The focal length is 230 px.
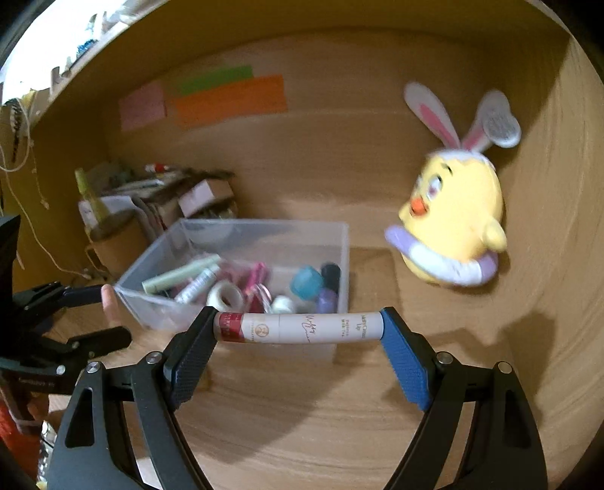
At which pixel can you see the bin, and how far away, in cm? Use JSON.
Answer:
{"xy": [241, 230], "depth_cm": 32.3}

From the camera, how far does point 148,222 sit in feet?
1.094

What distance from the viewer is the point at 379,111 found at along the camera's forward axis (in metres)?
0.286

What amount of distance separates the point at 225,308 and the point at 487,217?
0.981 feet

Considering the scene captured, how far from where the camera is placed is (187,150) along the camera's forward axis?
0.383 meters

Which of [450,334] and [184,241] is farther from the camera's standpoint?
[184,241]

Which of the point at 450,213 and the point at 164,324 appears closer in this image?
the point at 450,213

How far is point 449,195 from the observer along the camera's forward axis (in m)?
0.211

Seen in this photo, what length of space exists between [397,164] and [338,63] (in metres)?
0.184

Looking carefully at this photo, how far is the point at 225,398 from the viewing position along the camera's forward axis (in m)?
0.187

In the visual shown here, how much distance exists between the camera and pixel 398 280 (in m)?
0.300

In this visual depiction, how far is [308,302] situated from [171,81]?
0.453 metres

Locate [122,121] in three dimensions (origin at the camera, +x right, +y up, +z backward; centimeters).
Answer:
(-39.8, 29.1, -35.5)

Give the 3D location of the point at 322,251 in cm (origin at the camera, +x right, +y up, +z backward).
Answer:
(3.4, -0.1, -31.8)

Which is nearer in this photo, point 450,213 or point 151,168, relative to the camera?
point 450,213

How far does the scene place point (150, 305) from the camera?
0.213 m

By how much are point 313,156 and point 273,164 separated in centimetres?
7.1

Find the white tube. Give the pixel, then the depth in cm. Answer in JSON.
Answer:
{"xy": [298, 327], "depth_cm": 10.8}

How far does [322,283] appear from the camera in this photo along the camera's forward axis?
273mm
